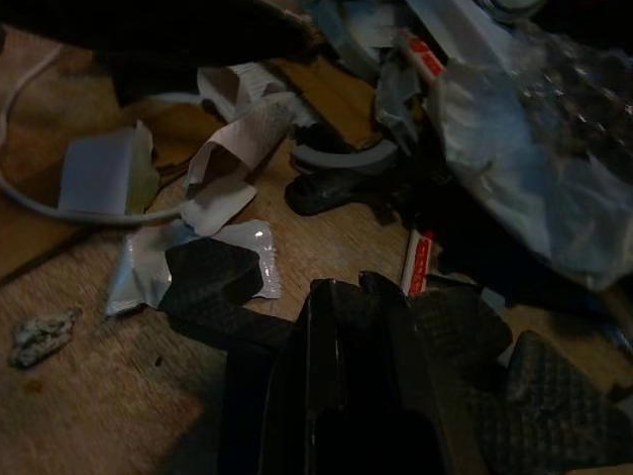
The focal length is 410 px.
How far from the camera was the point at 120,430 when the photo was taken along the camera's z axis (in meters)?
0.133

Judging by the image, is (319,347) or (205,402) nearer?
(319,347)

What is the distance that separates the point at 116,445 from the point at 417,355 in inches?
4.27

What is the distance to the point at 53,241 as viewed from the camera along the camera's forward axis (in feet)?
0.493

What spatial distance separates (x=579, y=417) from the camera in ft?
0.314

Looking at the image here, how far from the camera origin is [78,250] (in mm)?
159

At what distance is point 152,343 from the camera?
0.474ft

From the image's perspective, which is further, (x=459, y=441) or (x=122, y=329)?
(x=122, y=329)

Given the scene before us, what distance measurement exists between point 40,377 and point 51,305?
0.024 meters

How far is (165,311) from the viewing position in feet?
0.390

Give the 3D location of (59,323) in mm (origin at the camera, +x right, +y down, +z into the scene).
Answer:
(-89, 30, 144)

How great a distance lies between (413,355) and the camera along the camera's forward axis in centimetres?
7.3

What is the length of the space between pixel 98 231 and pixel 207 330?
0.256 ft

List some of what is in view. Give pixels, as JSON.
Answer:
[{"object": "silver sachet", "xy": [147, 271]}, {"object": "torn white wrapper", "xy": [231, 185]}]

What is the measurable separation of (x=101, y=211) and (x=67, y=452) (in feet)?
0.259

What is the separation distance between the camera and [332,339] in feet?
0.249

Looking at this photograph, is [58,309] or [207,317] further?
[58,309]

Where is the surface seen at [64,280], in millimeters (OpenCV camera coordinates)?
(-93, 16, 153)
